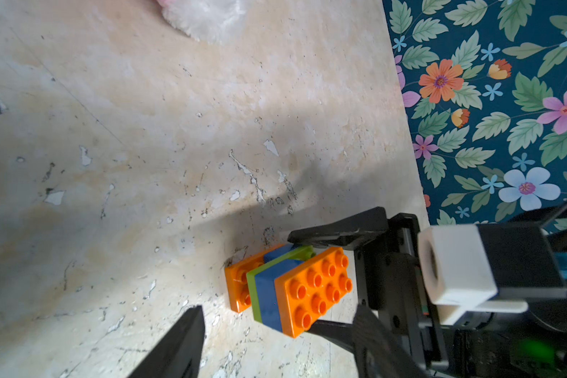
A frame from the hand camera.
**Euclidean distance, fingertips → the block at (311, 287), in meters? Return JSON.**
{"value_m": 0.055}

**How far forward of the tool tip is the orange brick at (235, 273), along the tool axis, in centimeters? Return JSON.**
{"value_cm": 7.1}

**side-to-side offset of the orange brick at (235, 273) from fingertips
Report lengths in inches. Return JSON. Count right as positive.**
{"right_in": -1.4}

